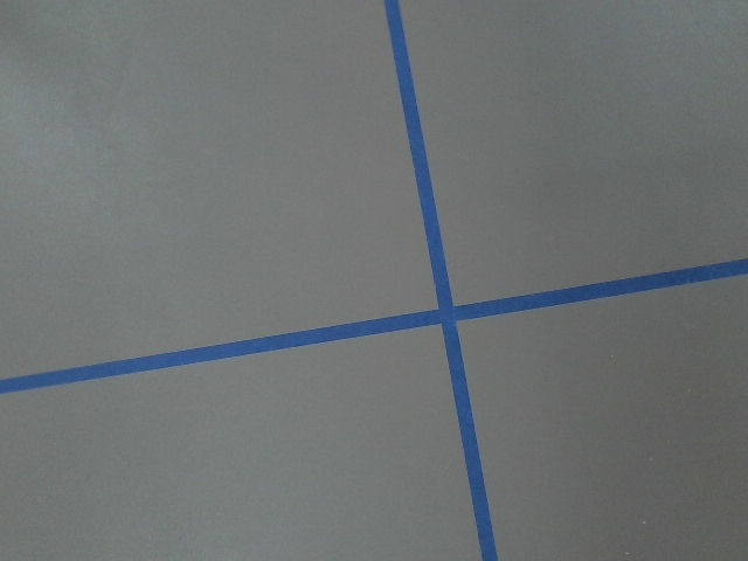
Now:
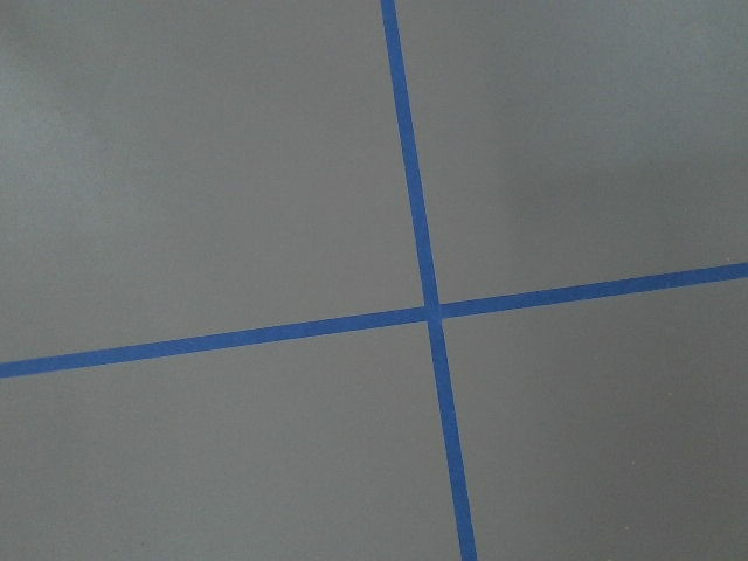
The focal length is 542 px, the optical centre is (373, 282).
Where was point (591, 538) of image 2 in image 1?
[608, 531]
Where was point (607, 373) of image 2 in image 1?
[623, 371]
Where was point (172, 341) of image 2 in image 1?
[194, 351]
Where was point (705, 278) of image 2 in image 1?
[726, 272]
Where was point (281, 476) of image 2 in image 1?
[304, 476]
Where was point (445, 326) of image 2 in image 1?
[460, 329]
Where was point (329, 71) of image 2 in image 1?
[334, 72]
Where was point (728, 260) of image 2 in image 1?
out of view
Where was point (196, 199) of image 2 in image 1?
[209, 209]
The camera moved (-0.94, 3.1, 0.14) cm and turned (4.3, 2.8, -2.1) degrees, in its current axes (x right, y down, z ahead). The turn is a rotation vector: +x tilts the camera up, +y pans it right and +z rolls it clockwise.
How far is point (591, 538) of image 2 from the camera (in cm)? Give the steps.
Match in image 1: (608, 531)
Lens distortion: small
Without the rotation = (608, 531) rotated by (-4.3, -2.8, 2.1) degrees = (575, 585)
Shift in y = 585 − 538 = 47 px
Pixels from centre = 585 − 282 = 303 px
Depth = (focal length × move down − pixels from centre × move ahead) / shift = (542 × 3.1 − 303 × 0.14) / 47 = (1680.2 − 42.42) / 47 = 1637.78 / 47 = 34.8 cm
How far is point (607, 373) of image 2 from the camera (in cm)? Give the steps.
Match in image 1: (623, 371)
Lens distortion: small
Without the rotation = (623, 371) rotated by (-4.3, -2.8, 2.1) degrees = (591, 420)
Shift in y = 420 − 373 = 47 px
Pixels from centre = 420 − 282 = 138 px
Depth = (focal length × move down − pixels from centre × move ahead) / shift = (542 × 3.1 − 138 × 0.14) / 47 = (1680.2 − 19.32) / 47 = 1660.88 / 47 = 35.3 cm
